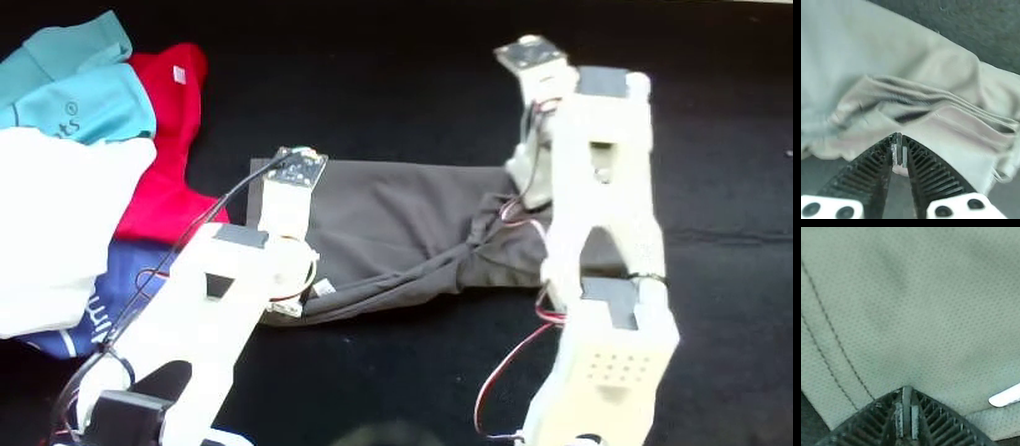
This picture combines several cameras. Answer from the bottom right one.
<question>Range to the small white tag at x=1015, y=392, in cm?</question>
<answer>I'd estimate 14.5 cm.</answer>
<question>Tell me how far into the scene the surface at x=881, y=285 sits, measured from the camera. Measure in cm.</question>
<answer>13.7 cm from the camera.</answer>
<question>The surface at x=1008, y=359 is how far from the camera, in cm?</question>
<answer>Roughly 14.5 cm.</answer>
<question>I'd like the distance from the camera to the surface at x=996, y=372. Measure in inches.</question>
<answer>Somewhere near 5.7 in.</answer>
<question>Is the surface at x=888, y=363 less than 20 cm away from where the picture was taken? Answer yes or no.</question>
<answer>Yes</answer>
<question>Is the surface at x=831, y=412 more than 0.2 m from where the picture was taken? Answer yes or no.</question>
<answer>No</answer>
